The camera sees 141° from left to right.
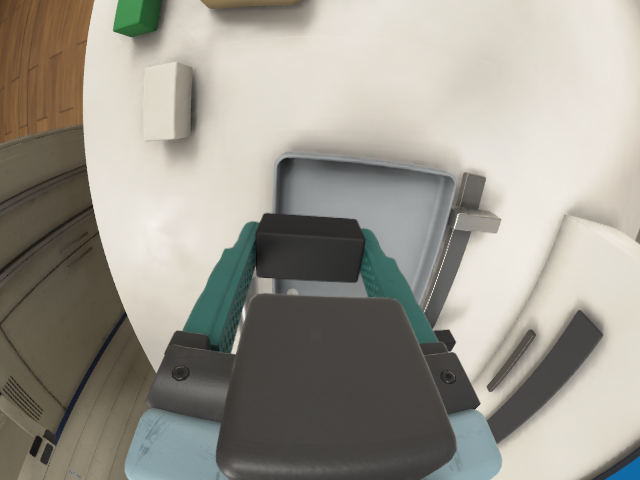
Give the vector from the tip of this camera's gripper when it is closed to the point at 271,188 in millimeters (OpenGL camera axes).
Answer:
(-33, 41, -44)

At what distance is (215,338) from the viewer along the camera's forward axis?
2.95 inches

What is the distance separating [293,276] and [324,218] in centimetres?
4.0

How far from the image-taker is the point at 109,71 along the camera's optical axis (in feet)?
0.487

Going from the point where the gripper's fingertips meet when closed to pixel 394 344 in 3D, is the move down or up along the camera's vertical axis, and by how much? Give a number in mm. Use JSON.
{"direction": "down", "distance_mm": 20}

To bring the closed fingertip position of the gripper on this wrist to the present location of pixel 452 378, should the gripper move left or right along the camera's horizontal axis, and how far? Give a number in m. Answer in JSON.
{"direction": "right", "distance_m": 0.042}

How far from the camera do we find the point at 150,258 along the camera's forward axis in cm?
23.7

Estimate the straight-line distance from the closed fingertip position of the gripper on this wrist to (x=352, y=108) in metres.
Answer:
0.108

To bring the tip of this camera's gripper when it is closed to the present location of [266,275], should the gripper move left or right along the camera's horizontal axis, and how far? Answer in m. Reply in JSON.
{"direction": "left", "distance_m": 0.023}

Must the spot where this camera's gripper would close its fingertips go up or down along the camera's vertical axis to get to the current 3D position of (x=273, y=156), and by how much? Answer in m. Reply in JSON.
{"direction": "up", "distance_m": 0.065}

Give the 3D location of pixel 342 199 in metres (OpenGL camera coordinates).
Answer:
(0.019, 0.034, -0.217)

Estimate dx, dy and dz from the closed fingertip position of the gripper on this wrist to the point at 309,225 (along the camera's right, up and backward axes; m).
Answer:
(0.001, 0.006, 0.021)

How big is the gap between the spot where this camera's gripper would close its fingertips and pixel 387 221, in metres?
0.091

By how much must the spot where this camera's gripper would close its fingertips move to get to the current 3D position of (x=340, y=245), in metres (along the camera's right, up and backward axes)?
(0.018, -0.005, 0.029)

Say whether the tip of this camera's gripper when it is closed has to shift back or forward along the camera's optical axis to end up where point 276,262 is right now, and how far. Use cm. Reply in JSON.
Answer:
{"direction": "back", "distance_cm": 2.6}

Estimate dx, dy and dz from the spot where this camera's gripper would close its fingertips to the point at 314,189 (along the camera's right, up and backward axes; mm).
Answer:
(3, 40, -44)

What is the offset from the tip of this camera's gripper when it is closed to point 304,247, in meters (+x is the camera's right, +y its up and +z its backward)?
(-0.001, -0.006, 0.030)

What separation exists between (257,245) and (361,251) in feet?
0.186

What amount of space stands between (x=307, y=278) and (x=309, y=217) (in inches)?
1.47

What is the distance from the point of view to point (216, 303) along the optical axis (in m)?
0.089
